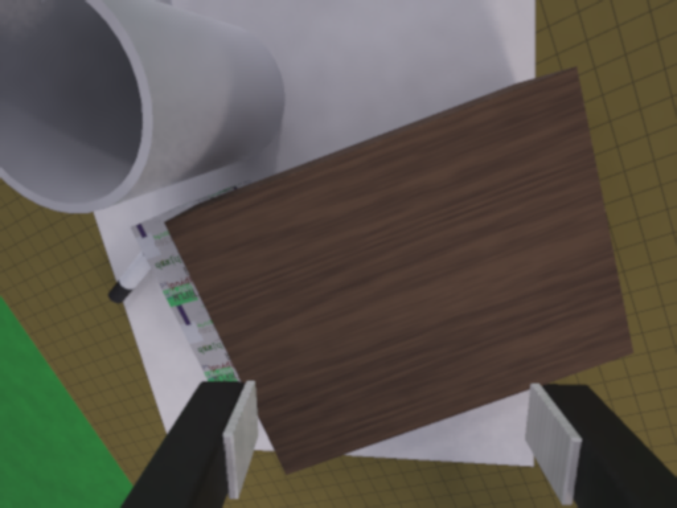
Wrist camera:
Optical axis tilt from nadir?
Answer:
Around 24 degrees
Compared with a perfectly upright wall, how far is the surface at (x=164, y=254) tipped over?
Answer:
Around 90 degrees
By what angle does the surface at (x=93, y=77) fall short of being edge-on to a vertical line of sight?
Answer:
Around 0 degrees
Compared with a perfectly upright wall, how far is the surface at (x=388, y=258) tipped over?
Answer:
Around 73 degrees
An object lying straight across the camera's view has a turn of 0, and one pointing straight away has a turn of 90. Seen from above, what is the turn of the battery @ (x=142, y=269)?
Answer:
Around 46 degrees
